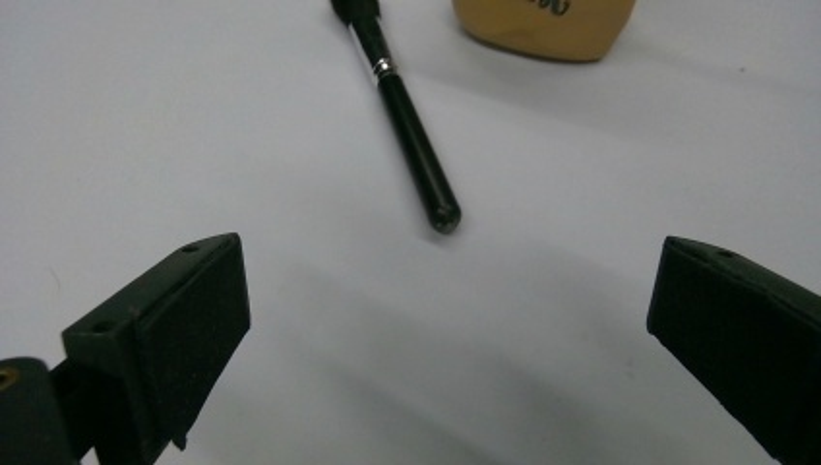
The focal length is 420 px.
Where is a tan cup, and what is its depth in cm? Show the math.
Position in the image: (556, 30)
Edge pixels: (467, 31), (618, 31)
Span in the image = 618 − 467 = 151 px
Physical span ≈ 6.5 cm
Depth = focal length × physical span / span in the image = 420 × 6.5 / 151 = 18.1 cm
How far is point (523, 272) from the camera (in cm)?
13.9
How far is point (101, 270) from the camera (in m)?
0.145
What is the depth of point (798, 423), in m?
0.060
